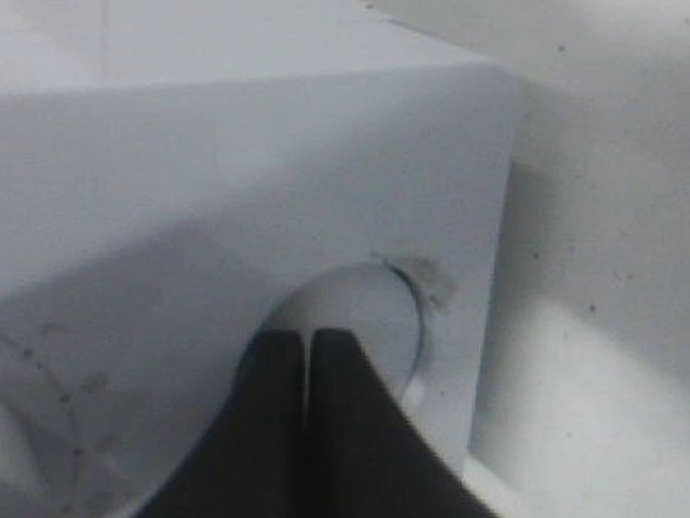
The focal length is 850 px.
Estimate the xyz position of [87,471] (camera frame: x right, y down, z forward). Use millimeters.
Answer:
(-32, 26, 107)

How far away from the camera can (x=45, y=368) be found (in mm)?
100

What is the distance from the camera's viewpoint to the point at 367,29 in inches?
5.39

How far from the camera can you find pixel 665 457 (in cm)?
13.6

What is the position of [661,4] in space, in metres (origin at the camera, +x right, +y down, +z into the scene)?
(0.045, -0.036, 0.121)

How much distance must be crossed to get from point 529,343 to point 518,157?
0.033 meters

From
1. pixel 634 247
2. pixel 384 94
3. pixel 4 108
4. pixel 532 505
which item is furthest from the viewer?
pixel 532 505

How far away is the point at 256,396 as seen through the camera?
9.8 cm

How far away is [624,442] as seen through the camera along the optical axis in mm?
142

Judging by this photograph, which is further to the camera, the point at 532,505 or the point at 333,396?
the point at 532,505

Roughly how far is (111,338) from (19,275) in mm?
14

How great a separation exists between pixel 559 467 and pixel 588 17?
0.077 meters

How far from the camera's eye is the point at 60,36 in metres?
0.116

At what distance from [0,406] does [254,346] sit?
32mm

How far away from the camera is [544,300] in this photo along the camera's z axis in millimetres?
152

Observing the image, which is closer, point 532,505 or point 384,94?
point 384,94

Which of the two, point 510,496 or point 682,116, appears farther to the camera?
point 510,496

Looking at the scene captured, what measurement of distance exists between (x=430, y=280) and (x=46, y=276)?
0.188 ft

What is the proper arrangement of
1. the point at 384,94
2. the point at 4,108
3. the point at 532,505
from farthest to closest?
the point at 532,505 → the point at 384,94 → the point at 4,108

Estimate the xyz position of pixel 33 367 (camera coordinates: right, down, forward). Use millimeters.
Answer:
(-36, 12, 99)

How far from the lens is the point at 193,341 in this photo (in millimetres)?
110

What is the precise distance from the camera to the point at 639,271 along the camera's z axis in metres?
0.134

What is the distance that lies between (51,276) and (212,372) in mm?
27
